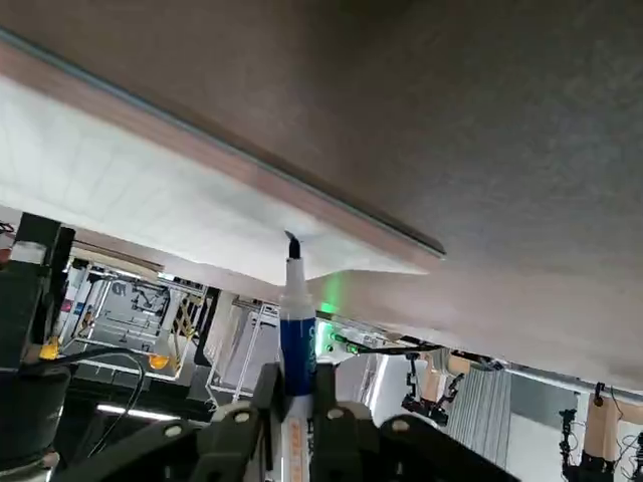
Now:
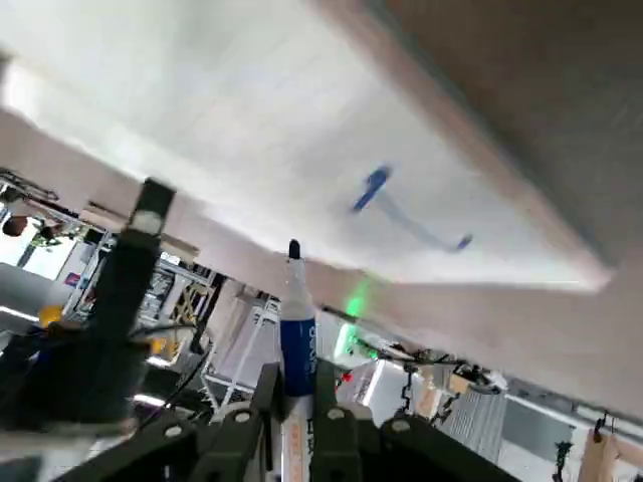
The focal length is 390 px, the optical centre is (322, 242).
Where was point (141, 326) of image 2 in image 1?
[44, 361]
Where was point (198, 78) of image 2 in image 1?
out of view
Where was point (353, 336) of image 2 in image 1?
[330, 333]
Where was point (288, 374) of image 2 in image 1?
on the gripper
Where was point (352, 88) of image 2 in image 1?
[21, 107]
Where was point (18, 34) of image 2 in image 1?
out of view
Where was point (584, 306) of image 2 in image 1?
[465, 291]
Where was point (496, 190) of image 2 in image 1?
[247, 194]
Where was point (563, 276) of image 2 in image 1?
[395, 270]
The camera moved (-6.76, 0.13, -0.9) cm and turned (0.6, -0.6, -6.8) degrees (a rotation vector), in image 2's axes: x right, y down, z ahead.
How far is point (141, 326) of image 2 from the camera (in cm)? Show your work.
Match in image 1: (44, 361)
Lens distortion: small
Corrected for the turn = (44, 361) rotated by (-0.6, 0.6, 6.8) degrees = (37, 331)
Disparity in x = 37 - 141 = -104 px
Pixels from centre = 37 - 322 = -285 px
Depth = (focal length * move right - pixels from centre * move ahead) / disparity = (390 * (-6.76) - (-285) * (-0.9)) / (-104) = (-2636.4 - 256.5) / (-104) = -2892.9 / (-104) = 27.8 cm
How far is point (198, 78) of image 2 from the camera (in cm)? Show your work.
Match in image 1: out of view, so can't triangulate
Depth ~ 11.4 cm
